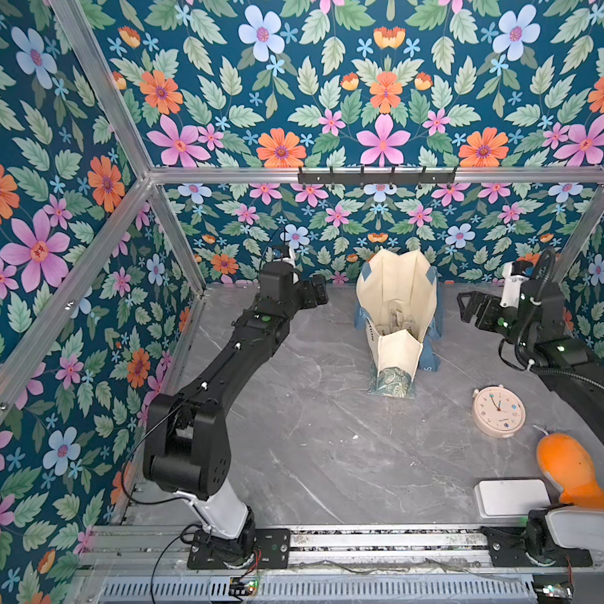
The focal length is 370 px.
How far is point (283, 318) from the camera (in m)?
0.681
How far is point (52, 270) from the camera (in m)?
0.693
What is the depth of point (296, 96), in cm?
81.3
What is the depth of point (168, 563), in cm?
74.2
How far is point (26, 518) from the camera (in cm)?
63.9
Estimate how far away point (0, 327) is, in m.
0.593
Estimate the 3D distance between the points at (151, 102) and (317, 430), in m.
0.852
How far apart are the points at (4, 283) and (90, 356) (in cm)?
24.1
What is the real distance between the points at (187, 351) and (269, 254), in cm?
38.2
